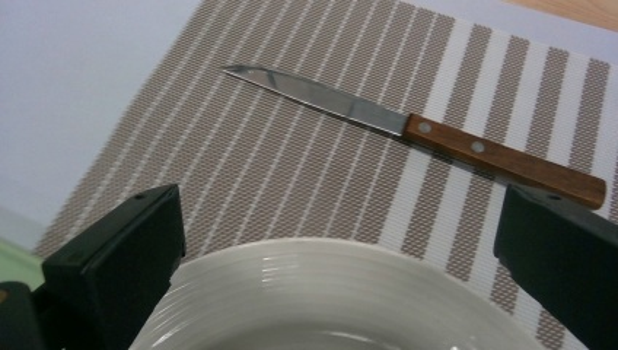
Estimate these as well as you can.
Query: Looking at this photo, what's the depth of the knife at [532, 171]?
[A] 9 centimeters
[B] 15 centimeters
Result: [B]
Query: Okay, and how long is the brown riveted wooden handle at [496, 158]?
[A] 32 centimeters
[B] 10 centimeters
[C] 18 centimeters
Result: [B]
Query: Find which of the brown riveted wooden handle at [496, 158] and the round white ceramic plate at [309, 293] lies farther from the camera.
[A] the brown riveted wooden handle
[B] the round white ceramic plate
Result: [A]
Query: How much is the distance from the striped placemat at [284, 172] to the round white ceramic plate at [309, 293]?
[A] 24 centimeters
[B] 3 centimeters
[C] 13 centimeters
[D] 7 centimeters
Result: [D]
